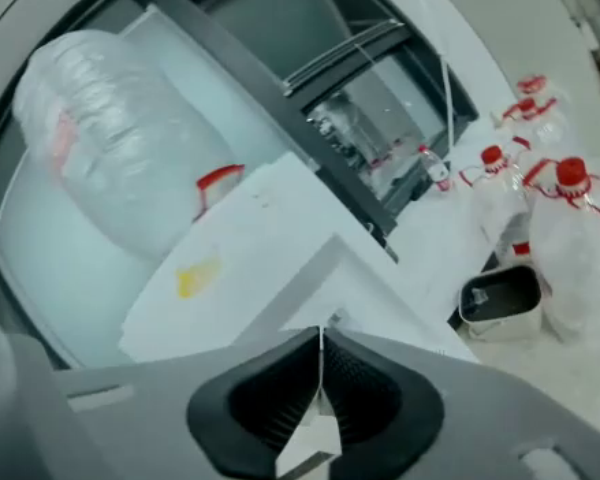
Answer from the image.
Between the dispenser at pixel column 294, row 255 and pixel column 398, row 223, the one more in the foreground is the dispenser at pixel column 294, row 255.
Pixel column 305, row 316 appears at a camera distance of 9.6 inches.
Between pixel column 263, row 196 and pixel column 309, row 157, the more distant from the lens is pixel column 309, row 157.
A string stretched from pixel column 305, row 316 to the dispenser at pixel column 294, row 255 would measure 3.5 inches.
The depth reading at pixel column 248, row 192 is 7.7 inches.
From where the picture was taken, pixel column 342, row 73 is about 27.9 inches away.
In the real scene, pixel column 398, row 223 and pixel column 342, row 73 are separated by 27.2 inches, point to point.
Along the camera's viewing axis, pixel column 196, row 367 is 2.4 inches out.
